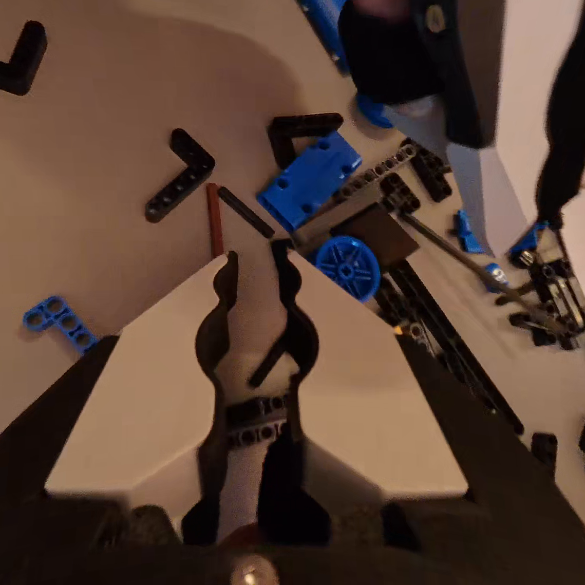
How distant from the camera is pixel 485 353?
223 mm

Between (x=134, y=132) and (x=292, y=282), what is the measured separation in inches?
4.39

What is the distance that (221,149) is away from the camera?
192 mm

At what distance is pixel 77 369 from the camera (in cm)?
8.1

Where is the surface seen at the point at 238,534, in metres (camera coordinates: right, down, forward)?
(-0.022, 0.093, 0.157)

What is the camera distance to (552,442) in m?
0.216

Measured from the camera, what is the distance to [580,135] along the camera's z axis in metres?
0.143

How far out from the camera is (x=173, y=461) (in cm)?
6.5

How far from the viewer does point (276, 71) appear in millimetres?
213

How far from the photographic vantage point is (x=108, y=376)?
8.0 centimetres

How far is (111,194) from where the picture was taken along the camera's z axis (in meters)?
0.168

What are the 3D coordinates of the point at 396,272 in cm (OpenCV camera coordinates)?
(4.9, -0.9, 20.6)

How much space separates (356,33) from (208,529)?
17.6 centimetres

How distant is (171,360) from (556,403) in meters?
0.226

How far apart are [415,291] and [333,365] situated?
130mm

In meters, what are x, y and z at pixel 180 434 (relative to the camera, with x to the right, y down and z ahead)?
(-0.020, 0.025, 0.070)
